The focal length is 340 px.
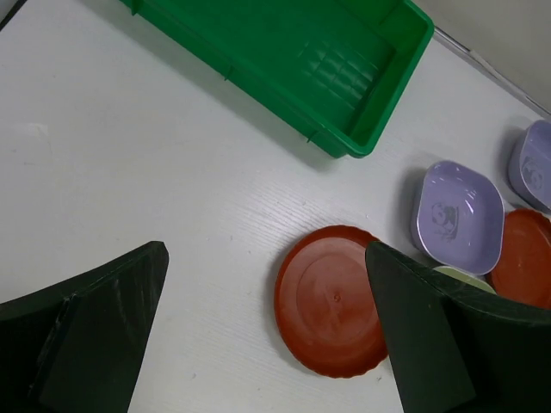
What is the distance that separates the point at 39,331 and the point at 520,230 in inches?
24.56

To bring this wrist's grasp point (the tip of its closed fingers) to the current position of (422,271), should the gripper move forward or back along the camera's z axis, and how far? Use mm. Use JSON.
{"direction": "back", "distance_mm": 47}

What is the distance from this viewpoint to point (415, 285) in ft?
0.324

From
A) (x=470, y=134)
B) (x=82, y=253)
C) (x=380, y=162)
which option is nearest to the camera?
(x=82, y=253)

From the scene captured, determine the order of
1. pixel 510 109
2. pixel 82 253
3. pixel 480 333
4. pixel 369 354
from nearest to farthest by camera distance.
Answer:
1. pixel 480 333
2. pixel 82 253
3. pixel 369 354
4. pixel 510 109

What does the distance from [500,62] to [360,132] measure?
35.3 centimetres

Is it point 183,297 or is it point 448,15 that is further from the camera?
point 448,15

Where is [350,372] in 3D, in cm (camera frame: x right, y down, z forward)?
(8.5, 18.7, 38.8)

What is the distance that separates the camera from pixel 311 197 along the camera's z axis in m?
0.420

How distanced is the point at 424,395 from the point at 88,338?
9.3cm

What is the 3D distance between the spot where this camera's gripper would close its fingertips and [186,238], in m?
0.235

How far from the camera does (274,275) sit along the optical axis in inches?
15.28

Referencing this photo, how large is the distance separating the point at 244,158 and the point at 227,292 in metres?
0.156

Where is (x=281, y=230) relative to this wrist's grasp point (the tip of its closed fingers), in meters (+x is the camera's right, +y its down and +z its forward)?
(0.011, 0.006, 0.251)

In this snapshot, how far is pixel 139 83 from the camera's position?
37.7 centimetres

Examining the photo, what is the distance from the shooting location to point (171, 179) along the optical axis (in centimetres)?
37.0

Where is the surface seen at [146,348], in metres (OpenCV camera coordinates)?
(-0.131, 0.138, 0.335)

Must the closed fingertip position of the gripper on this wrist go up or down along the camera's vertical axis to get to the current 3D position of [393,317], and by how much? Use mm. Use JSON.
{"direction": "down", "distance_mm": 21}

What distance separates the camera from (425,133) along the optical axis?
1.632ft

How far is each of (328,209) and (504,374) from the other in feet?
1.198

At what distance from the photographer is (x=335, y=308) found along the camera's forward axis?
0.401 meters

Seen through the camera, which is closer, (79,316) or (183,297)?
(79,316)

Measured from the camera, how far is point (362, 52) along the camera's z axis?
18.86 inches

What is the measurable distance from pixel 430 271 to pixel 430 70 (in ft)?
1.704

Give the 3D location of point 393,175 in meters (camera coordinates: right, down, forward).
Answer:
(0.159, -0.050, 0.466)

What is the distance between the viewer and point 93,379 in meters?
0.091
